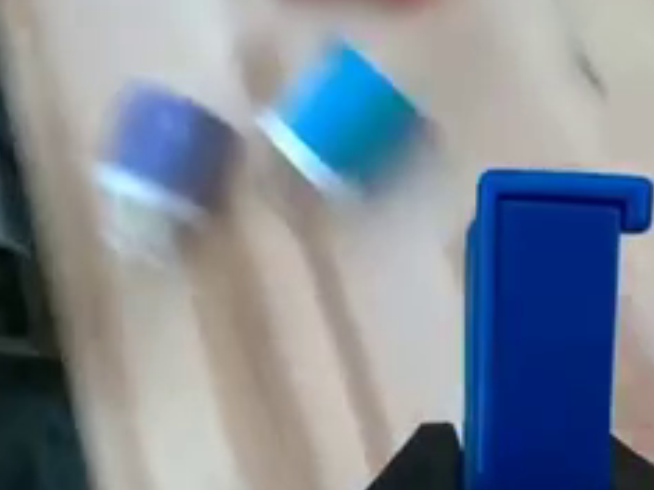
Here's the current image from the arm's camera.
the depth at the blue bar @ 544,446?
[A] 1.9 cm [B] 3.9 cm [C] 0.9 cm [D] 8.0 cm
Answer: D
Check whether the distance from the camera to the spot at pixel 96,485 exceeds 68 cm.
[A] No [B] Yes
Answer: A
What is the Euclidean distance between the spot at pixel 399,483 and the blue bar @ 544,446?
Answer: 1.5 cm.
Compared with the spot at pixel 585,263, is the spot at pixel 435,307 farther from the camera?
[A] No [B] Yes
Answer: B
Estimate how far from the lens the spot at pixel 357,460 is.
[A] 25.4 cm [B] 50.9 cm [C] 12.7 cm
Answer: A
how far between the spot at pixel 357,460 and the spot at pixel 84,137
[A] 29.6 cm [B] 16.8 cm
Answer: B
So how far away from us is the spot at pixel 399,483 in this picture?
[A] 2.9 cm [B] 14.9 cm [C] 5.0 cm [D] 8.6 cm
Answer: D
